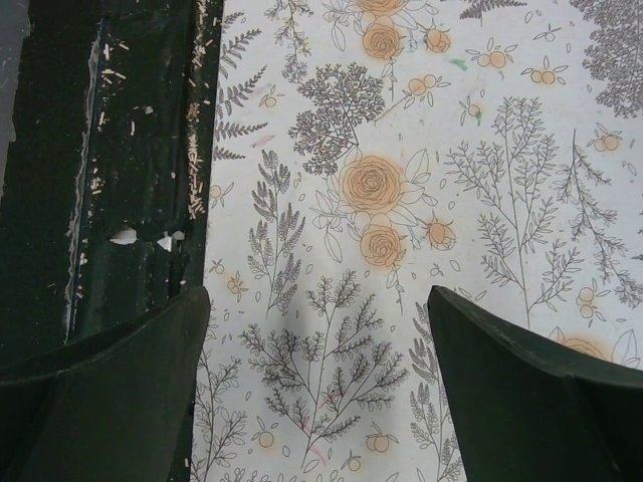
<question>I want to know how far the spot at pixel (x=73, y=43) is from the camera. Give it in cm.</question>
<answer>28.3 cm</answer>
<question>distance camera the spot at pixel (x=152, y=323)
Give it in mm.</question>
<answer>105 mm</answer>
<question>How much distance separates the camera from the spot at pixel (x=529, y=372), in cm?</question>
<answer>7.7 cm</answer>
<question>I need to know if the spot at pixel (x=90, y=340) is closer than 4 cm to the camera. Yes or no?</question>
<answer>no</answer>
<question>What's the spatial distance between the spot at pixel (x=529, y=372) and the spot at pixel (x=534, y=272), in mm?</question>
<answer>197 mm</answer>
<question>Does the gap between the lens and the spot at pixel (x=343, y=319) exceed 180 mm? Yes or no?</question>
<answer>yes</answer>
